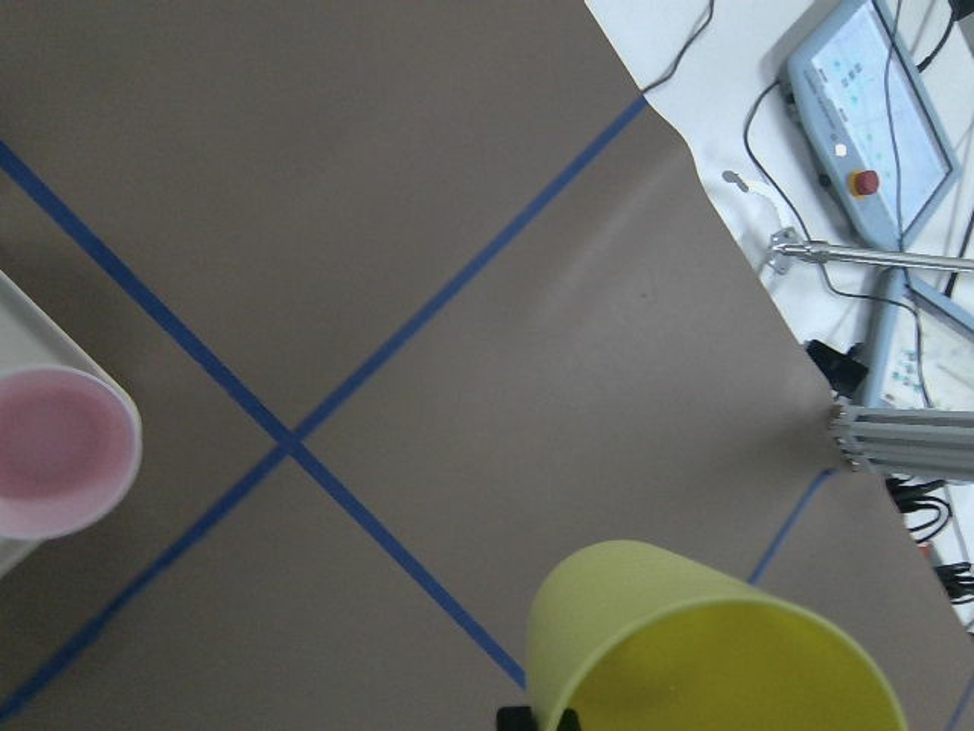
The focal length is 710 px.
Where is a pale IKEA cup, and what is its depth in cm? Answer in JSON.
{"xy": [69, 425], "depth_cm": 36.1}
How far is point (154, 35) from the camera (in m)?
0.414
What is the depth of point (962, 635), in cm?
78.1
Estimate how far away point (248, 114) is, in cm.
43.8
